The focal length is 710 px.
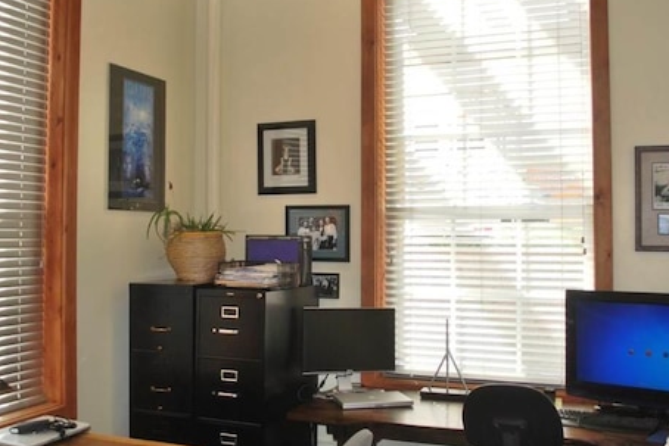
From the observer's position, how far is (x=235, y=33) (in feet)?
13.1

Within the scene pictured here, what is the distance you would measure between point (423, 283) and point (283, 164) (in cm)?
98

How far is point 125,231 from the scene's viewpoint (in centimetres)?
344

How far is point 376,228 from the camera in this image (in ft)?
12.0

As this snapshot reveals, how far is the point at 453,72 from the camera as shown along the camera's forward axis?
3.58m

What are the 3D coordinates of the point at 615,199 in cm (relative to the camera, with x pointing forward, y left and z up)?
(326, -129, 11)

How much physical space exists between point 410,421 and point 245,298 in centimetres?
89

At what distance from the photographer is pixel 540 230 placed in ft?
11.2

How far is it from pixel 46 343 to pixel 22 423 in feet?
1.71

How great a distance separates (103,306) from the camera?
329cm

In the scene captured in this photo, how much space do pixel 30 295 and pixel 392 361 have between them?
1633 millimetres

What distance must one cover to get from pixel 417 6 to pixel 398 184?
94 cm

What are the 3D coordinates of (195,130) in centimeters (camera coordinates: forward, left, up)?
(401, 79, 53)

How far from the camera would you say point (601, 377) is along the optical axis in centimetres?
303

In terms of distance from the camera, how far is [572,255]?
3.36 metres

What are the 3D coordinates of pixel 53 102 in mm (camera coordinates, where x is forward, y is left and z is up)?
(3051, 1221, 526)

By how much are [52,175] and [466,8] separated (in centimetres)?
215

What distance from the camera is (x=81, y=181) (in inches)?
124
